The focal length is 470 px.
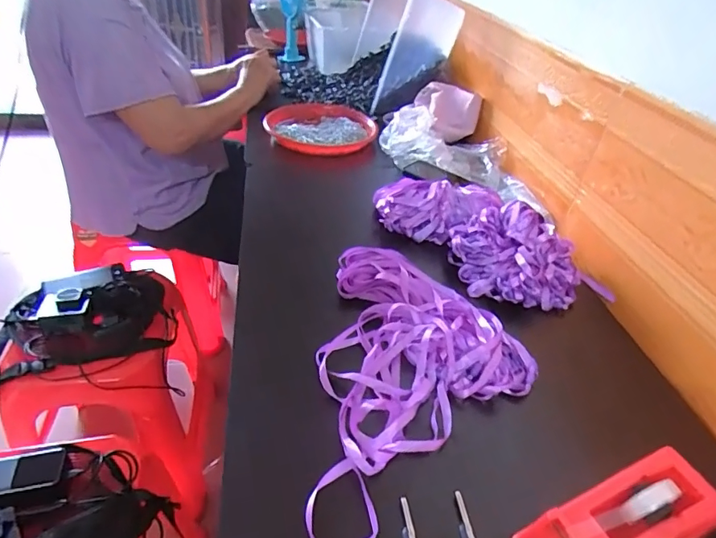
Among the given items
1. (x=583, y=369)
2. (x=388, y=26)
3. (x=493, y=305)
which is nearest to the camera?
(x=583, y=369)

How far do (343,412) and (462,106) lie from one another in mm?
786

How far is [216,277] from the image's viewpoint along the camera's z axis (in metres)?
1.74

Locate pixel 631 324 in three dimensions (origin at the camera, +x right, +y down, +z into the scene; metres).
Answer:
(0.369, 0.076, 0.631)

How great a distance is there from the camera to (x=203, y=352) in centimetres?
150.6

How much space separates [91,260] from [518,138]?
1.15 meters

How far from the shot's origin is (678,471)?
0.38m

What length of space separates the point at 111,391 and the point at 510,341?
69.6 centimetres

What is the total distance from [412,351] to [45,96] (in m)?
1.09

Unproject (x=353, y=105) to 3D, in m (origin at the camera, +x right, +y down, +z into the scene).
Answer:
(-0.011, -0.412, 1.173)

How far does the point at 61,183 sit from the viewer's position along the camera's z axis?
2.45 metres

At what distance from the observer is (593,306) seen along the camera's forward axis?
25.56 inches

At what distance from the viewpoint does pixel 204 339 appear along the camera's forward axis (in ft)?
5.02

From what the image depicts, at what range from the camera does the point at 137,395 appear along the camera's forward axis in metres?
0.85

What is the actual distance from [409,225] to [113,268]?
27.03 inches

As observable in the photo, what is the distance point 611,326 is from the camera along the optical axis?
2.047 feet

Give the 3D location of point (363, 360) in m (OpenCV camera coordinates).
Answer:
(0.006, 0.100, 0.510)

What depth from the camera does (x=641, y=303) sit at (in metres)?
0.68

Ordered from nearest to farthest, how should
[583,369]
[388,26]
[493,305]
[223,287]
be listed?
[583,369] → [493,305] → [388,26] → [223,287]

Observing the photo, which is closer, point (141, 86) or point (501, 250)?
point (501, 250)

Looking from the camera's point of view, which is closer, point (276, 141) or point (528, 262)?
point (528, 262)

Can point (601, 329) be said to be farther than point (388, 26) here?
No

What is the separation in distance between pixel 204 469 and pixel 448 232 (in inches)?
33.52
